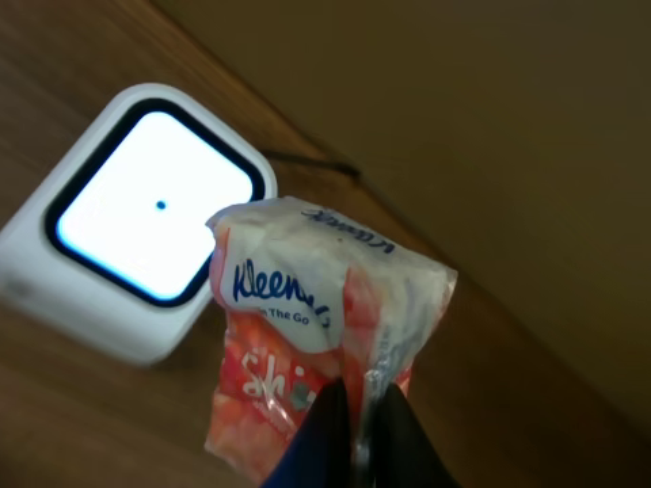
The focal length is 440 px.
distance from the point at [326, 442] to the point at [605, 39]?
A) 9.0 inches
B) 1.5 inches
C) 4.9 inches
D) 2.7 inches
A
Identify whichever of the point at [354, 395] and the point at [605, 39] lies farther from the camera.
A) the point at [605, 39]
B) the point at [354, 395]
A
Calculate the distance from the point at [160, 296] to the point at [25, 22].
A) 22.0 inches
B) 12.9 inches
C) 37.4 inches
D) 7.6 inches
D
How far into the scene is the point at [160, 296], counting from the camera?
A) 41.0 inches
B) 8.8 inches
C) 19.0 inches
B
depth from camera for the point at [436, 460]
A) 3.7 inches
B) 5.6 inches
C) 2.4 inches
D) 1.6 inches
C
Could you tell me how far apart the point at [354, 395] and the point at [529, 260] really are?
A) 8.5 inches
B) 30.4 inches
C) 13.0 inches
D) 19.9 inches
C
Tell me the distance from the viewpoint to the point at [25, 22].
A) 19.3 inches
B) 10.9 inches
B
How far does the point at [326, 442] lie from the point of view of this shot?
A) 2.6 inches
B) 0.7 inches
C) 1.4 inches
A
